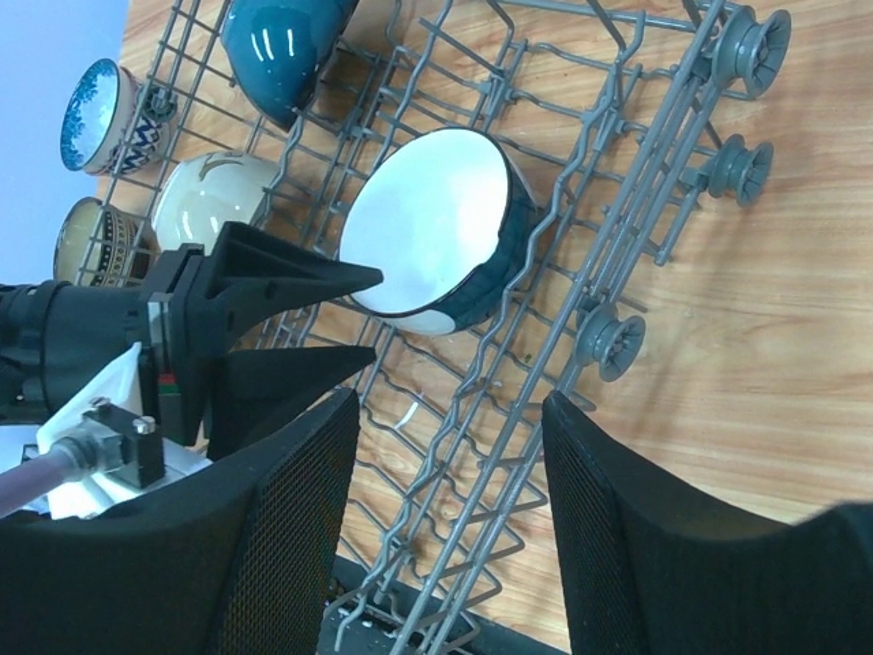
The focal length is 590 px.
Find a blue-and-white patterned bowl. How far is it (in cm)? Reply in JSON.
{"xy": [81, 146], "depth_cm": 62.2}
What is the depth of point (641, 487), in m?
0.084
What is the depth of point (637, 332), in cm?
24.3
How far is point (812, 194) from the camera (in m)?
0.276
